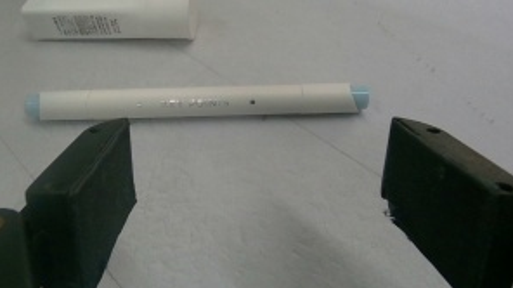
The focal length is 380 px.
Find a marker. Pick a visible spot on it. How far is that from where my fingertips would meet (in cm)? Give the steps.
Where the fingertips would meet: at (254, 142), depth ~ 11.2 cm
Marker: at (307, 99), depth ~ 15.9 cm
Ahead = object depth - fingertip depth = 15.9 - 11.2 = 4.7 cm
Right of the fingertips ~ 2.6 cm
Down from the fingertips ~ -1.5 cm
Distance = sqrt(ahead**2 + right**2 + down**2) = sqrt(4.7**2 + 2.6**2 + (-1.5)**2) = 5.6 cm
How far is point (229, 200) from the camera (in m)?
0.141
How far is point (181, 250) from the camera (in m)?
0.129
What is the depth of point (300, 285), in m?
0.121
